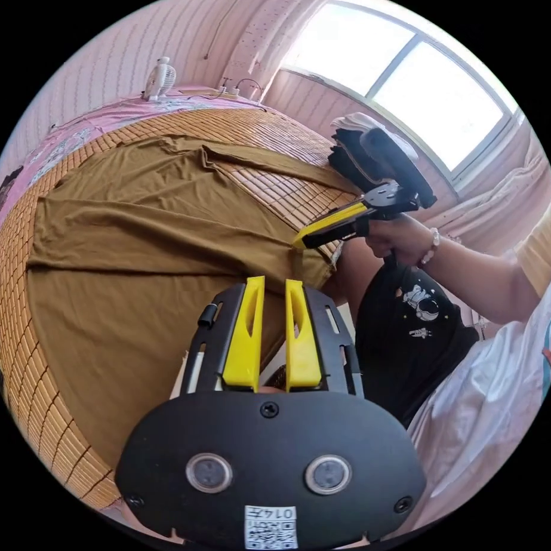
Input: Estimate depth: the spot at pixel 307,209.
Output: In this image, the depth of the spot at pixel 307,209 is roughly 33.1cm.
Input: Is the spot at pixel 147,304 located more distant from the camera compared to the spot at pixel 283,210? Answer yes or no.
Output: No
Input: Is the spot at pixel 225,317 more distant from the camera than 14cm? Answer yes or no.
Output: No
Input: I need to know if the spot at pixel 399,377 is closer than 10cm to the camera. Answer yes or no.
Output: No
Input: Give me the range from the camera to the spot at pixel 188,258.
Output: The camera is separated from the spot at pixel 188,258 by 19.3cm.
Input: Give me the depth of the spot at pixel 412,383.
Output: From the lens, the spot at pixel 412,383 is about 14.8cm away.
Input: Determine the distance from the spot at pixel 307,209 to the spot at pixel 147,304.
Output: Taking depth into account, the spot at pixel 307,209 and the spot at pixel 147,304 are 32.2cm apart.
